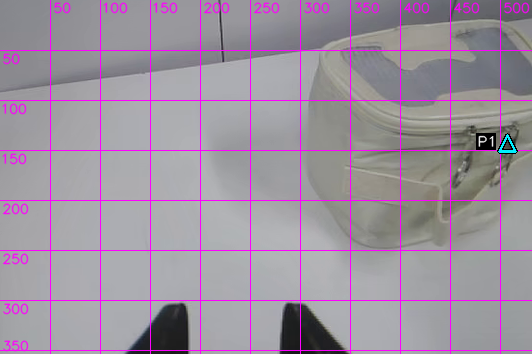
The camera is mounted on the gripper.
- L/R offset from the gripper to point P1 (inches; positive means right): 7.4
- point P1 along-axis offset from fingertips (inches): 8.6
